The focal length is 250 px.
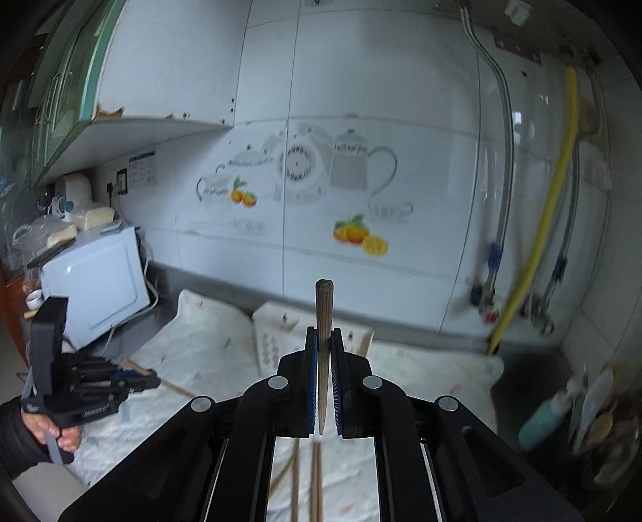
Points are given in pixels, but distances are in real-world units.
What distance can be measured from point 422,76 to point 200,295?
0.67 m

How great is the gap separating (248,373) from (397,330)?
30.3 cm

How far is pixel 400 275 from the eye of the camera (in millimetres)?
422

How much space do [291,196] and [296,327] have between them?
0.766ft

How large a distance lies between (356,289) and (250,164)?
12.45 inches

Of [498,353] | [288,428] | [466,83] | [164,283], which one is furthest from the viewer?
[164,283]

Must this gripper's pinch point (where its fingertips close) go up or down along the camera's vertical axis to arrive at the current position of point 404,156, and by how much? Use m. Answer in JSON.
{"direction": "up", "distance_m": 0.222}

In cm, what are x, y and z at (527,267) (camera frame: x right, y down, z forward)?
(35.1, -0.9, 31.1)

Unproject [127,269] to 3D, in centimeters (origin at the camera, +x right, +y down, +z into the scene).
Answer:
(-52.1, -0.9, 51.7)

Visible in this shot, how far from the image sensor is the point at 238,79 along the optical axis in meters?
0.37

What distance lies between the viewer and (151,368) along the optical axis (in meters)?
0.41

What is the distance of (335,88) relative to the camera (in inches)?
13.13

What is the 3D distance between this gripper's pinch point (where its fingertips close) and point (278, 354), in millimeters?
292

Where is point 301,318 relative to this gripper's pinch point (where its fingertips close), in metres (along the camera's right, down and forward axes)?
(-0.034, 0.042, 0.296)

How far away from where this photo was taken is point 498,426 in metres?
0.31

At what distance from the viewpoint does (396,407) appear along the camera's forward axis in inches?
2.57

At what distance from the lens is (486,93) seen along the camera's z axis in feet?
0.82

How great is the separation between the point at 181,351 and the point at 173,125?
463mm

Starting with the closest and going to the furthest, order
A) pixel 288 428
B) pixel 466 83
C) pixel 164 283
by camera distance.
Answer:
1. pixel 288 428
2. pixel 466 83
3. pixel 164 283

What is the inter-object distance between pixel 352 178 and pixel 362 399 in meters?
0.37

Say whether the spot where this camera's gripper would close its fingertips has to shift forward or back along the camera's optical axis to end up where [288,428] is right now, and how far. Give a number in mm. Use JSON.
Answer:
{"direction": "back", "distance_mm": 62}

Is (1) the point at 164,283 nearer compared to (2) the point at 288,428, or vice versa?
(2) the point at 288,428

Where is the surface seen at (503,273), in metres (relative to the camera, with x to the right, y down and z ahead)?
(0.323, 0.000, 0.350)

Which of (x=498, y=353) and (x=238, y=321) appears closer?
(x=498, y=353)

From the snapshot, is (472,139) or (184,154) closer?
(472,139)

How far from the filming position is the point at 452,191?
1.114 feet

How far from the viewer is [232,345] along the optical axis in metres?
0.52
